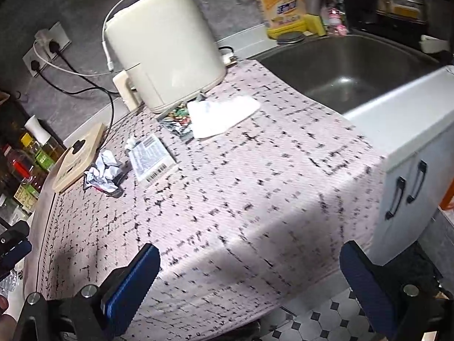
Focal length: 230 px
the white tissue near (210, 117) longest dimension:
4.1 inches
